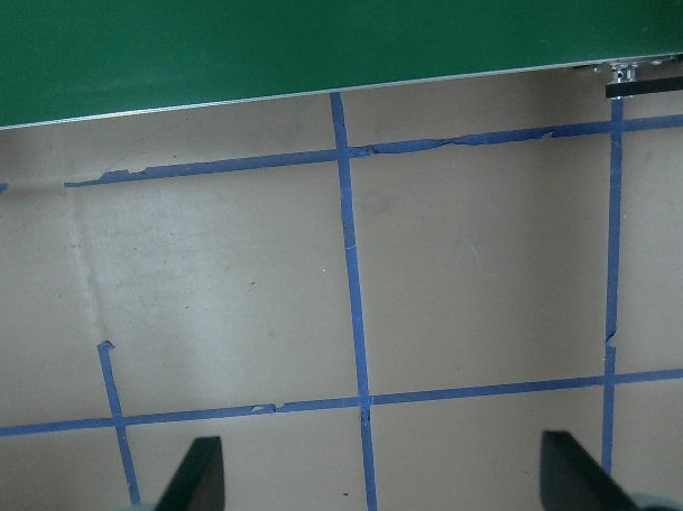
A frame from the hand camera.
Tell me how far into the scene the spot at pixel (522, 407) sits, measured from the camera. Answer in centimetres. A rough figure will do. Roughly 51 centimetres.
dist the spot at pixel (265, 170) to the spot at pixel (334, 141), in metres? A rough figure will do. ~0.07 metres
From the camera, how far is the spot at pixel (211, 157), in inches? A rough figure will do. It's about 18 inches away.
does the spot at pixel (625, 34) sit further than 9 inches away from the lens Yes.
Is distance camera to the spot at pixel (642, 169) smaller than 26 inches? Yes.
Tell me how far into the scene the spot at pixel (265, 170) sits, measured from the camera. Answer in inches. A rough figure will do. 18 inches, roughly.
